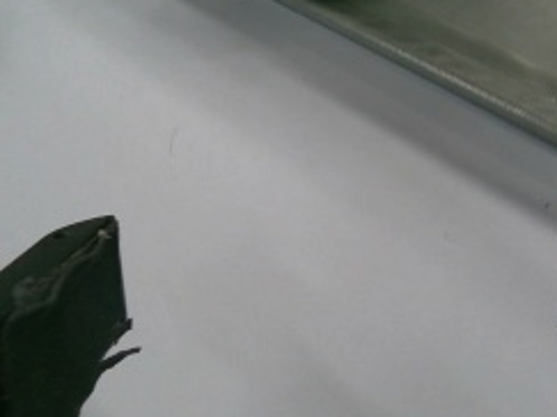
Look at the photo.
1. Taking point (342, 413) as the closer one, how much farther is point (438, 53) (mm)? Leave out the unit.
98
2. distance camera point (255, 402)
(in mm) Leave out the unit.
171
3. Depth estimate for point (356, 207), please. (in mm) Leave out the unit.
216
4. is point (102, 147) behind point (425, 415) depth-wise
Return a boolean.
True
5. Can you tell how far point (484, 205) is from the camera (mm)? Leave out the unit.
211
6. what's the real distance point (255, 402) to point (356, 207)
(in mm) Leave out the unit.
91
